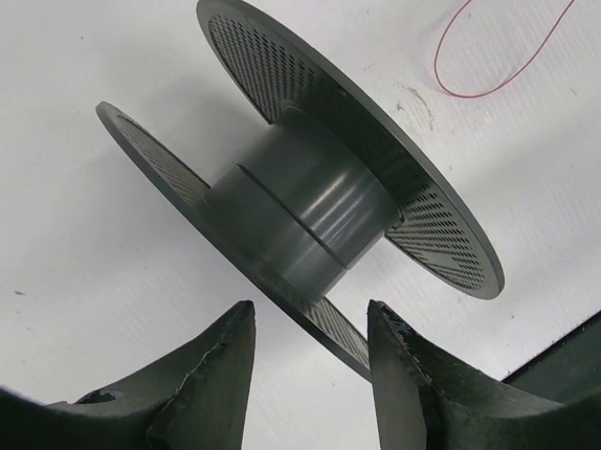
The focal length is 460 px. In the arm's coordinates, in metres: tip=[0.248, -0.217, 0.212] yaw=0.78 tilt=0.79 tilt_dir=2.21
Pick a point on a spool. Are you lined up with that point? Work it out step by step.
Spool: pixel (333, 185)
Where the gripper would land, going straight down: (304, 301)
Gap right in the image ≈ 0.010 m
Gap up in the image ≈ 0.043 m
Image right, in the arm's axes = (cos(yaw), sin(yaw)) = (cos(0.78), sin(0.78)) = (0.711, 0.703)
Image up, in the arm's axes = (-sin(yaw), cos(yaw)) = (-0.703, 0.711)
Move = gap right · image right + gap up · image up = 0.010 · (0.711, 0.703) + 0.043 · (-0.703, 0.711) = (-0.023, 0.038) m
Target = tip + move = (0.248, -0.217) + (-0.023, 0.038) = (0.225, -0.179) m
Length of the move = √((-0.023)² + 0.038²) = 0.044 m
Lined up (within 0.02 m)? 0.044 ≥ 0.02, so no
